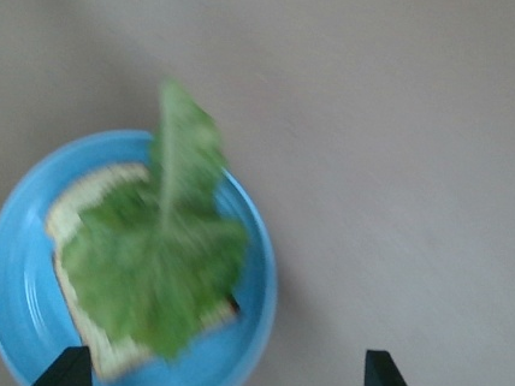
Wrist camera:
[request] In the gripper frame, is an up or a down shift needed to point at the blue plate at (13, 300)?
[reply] down
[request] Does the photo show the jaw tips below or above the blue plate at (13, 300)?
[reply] below
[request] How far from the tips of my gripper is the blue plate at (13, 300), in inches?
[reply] 8.9 in
